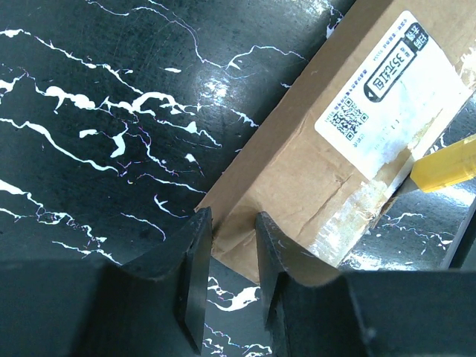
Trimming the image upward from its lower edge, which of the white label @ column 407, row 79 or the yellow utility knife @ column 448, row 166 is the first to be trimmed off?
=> the yellow utility knife
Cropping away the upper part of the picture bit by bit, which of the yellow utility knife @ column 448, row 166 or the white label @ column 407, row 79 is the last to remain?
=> the yellow utility knife
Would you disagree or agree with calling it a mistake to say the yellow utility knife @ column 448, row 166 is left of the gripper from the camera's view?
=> agree
